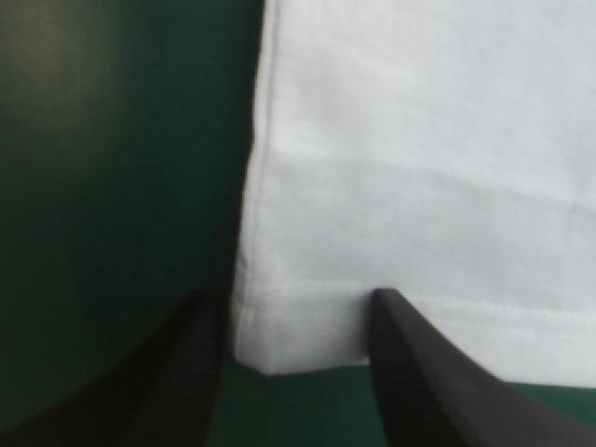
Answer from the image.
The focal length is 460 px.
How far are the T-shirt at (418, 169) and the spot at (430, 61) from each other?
2.3 centimetres
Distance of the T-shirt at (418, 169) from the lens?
10.5 centimetres
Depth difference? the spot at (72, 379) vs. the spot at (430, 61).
2.8 centimetres
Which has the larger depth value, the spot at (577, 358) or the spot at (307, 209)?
the spot at (577, 358)
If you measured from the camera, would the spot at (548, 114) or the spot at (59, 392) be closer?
the spot at (548, 114)
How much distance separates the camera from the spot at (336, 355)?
12.3 centimetres
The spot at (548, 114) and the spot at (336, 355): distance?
7.8 centimetres
